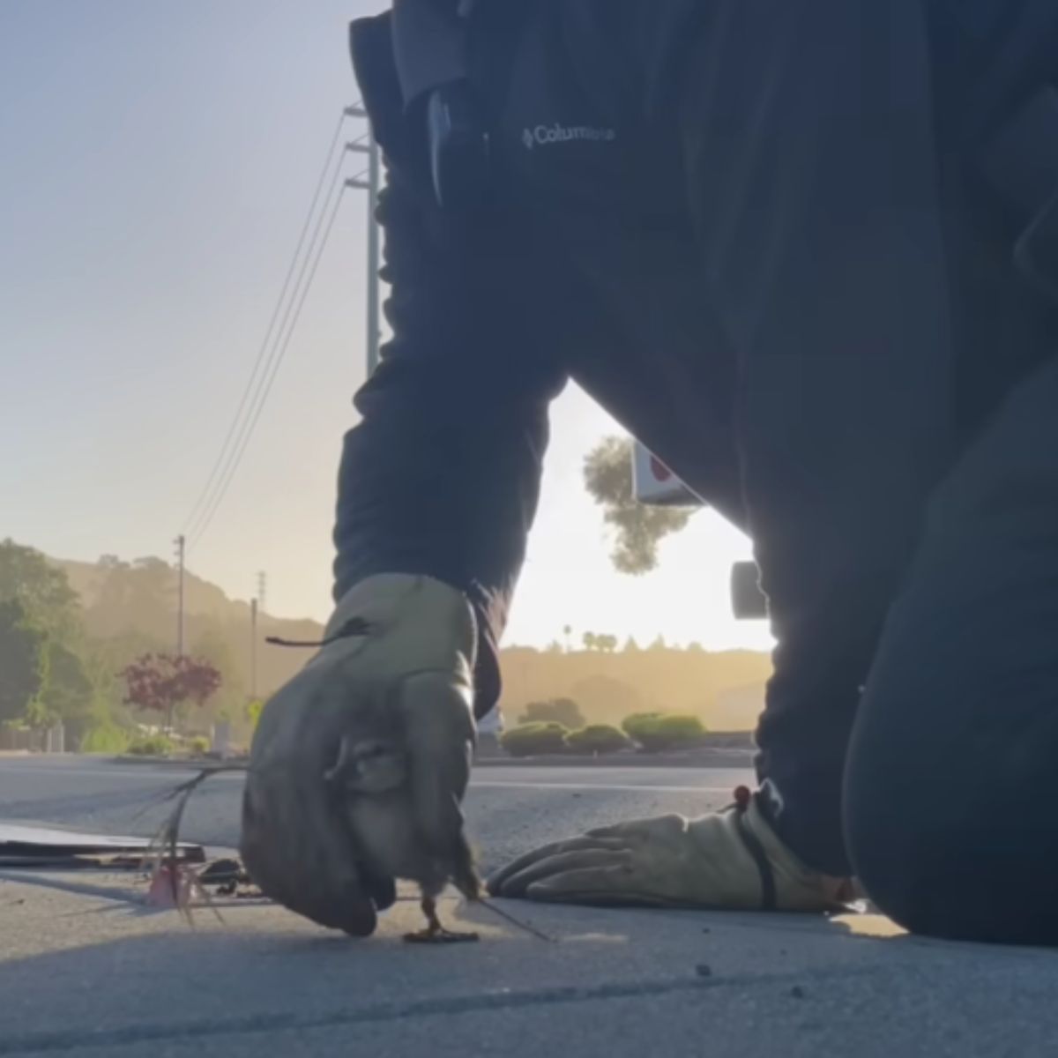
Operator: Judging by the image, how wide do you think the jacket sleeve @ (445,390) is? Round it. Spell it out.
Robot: Fifteen centimetres
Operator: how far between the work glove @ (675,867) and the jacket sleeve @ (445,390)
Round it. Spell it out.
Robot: Thirty-nine centimetres
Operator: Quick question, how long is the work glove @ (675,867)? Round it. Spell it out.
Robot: Twenty-four centimetres
